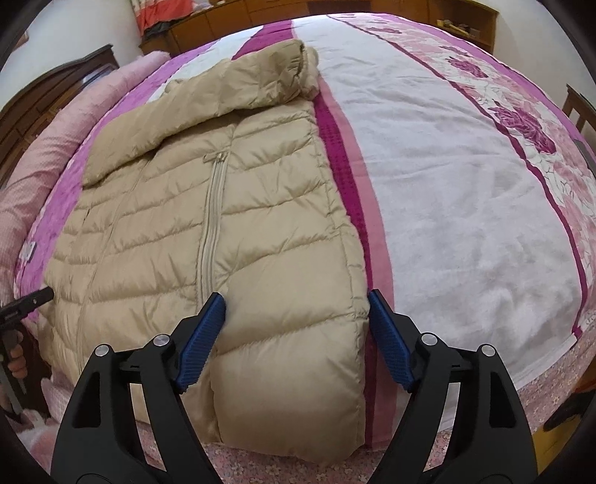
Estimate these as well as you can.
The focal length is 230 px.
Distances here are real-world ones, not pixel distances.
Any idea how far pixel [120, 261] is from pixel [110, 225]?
0.077 metres
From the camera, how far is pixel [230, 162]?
0.186 metres
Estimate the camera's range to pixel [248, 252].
0.127 metres
